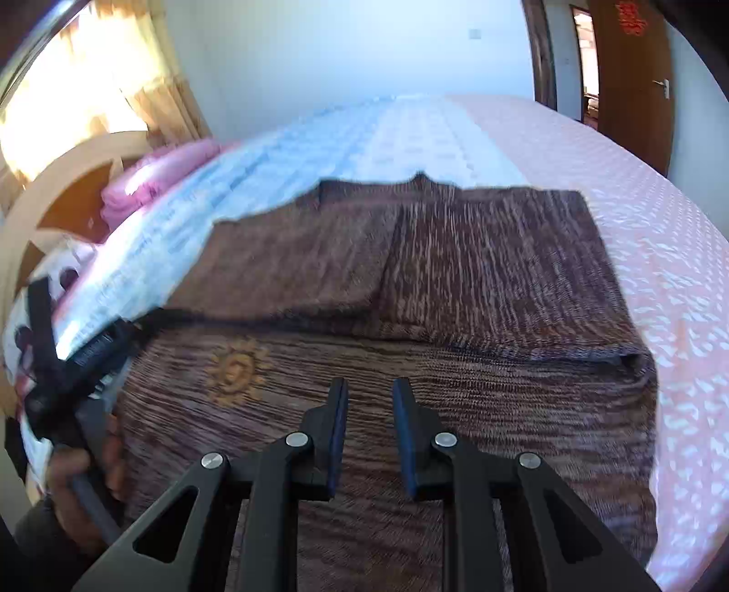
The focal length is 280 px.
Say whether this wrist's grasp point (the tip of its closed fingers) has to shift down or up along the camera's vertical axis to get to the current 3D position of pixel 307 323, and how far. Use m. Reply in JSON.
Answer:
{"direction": "up", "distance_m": 0.030}

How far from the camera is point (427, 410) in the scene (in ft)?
0.290

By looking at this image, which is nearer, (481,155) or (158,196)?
(481,155)

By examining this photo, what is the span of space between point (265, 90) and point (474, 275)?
8.096 ft

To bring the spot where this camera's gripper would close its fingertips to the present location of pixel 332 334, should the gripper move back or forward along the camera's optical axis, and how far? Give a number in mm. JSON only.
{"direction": "forward", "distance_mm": 25}

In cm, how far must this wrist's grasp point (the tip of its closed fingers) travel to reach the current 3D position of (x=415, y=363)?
2.5

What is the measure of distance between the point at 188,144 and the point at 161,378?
185.0cm

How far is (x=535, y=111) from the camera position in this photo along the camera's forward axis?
1.746ft

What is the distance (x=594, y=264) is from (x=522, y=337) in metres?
0.085

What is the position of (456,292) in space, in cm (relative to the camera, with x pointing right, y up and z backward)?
(5.0, 1.2, -15.3)

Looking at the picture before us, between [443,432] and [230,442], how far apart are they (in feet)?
0.353

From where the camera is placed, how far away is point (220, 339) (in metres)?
0.172

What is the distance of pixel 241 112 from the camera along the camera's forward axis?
175.5cm

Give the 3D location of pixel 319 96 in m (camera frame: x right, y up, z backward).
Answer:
(-0.373, 1.678, -1.662)

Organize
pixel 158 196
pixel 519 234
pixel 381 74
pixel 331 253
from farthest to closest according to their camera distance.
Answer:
pixel 381 74 → pixel 158 196 → pixel 331 253 → pixel 519 234

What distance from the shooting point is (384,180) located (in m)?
0.291

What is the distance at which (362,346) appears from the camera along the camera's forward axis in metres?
0.144

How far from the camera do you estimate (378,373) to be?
132mm

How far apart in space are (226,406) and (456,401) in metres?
0.120

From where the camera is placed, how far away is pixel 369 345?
5.65 inches

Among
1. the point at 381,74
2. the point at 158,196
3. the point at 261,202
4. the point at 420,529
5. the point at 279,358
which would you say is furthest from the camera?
the point at 381,74

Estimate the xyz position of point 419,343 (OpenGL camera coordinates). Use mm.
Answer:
(26, -15, -137)

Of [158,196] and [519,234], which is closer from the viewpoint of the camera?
[519,234]

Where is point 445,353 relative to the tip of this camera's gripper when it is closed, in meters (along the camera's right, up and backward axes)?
(0.036, 0.017, -0.001)

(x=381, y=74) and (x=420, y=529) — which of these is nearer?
(x=420, y=529)

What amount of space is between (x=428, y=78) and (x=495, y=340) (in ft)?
7.278

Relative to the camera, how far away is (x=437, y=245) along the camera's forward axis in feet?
0.612
